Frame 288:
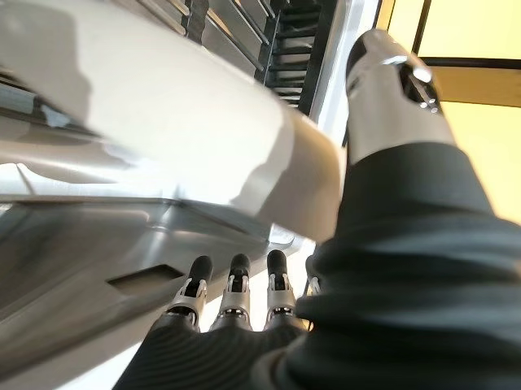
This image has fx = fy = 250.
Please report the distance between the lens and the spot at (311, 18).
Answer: about 29.4 centimetres
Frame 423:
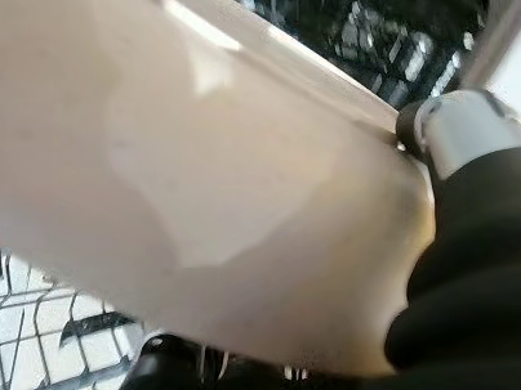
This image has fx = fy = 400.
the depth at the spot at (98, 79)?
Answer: about 7.6 centimetres
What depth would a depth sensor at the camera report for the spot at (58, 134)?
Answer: about 7.6 centimetres
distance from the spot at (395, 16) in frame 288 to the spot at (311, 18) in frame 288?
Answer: about 15.0 centimetres
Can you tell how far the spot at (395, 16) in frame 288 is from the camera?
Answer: about 35.1 centimetres
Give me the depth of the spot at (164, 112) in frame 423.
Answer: about 7.7 centimetres
